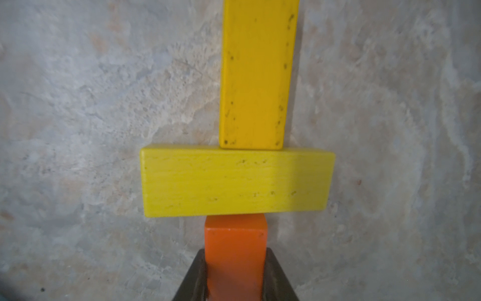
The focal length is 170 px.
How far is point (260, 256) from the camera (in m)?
0.081
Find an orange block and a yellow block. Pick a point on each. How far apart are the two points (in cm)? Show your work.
Orange block: pixel (235, 242), depth ≈ 7.9 cm
Yellow block: pixel (257, 75), depth ≈ 7.2 cm
Offset in the image plane ≈ 7.0 cm
Depth offset = 7.9 - 7.2 = 0.7 cm
Straight-line distance = √(offset in the image plane² + depth offset²) = √(7.0² + 0.7²) = 7.0 cm
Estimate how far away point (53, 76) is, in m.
0.071
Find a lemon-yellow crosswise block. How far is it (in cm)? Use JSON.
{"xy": [236, 181], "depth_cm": 7.7}
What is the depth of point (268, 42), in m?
0.070
